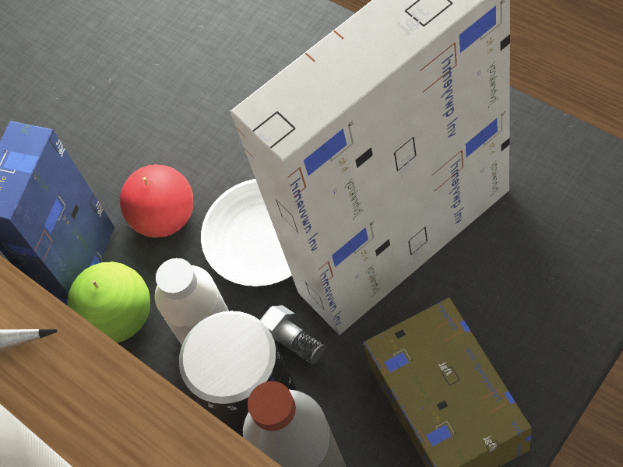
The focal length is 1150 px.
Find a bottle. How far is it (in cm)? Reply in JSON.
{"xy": [185, 296], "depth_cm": 90.2}
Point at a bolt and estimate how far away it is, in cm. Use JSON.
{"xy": [292, 334], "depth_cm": 95.1}
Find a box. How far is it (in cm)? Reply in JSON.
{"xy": [47, 210], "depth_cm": 92.9}
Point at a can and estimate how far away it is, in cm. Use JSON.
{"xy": [230, 364], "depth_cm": 85.5}
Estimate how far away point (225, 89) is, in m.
1.11
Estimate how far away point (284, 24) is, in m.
1.14
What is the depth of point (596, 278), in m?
0.96
